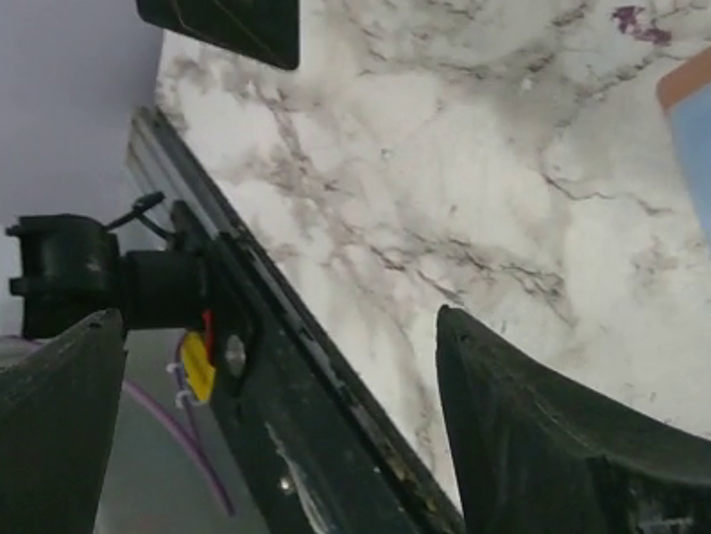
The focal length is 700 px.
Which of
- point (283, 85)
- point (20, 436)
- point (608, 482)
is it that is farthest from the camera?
point (283, 85)

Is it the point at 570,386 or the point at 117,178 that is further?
the point at 117,178

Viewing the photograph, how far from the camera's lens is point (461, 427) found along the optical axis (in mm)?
129

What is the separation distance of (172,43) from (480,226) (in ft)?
1.508

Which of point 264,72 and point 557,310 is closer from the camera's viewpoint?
point 557,310

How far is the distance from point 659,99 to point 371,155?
16.8 centimetres

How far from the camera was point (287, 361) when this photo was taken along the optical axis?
17.74 inches

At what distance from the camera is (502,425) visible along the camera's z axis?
102 millimetres

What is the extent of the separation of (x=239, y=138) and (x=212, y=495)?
0.282 meters

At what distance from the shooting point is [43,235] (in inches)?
18.87

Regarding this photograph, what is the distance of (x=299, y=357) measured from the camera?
438 mm

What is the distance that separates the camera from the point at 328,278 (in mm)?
405

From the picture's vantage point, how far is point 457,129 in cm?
30.9

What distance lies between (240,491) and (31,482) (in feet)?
1.423

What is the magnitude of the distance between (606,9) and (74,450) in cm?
21.8

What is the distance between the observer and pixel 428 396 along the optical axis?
0.330 meters

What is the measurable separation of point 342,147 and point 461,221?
0.107m

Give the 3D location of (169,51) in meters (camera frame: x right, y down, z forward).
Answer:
(-0.178, -0.207, 0.652)

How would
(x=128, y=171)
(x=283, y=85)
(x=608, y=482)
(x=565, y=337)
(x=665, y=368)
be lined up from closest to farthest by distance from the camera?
(x=608, y=482)
(x=665, y=368)
(x=565, y=337)
(x=283, y=85)
(x=128, y=171)

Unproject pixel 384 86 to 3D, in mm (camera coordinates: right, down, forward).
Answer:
(14, -91, 355)

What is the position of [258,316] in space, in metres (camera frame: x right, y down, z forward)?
(-0.067, 0.034, 0.486)

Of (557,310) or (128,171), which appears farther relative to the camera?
(128,171)

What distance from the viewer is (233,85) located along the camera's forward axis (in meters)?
0.519
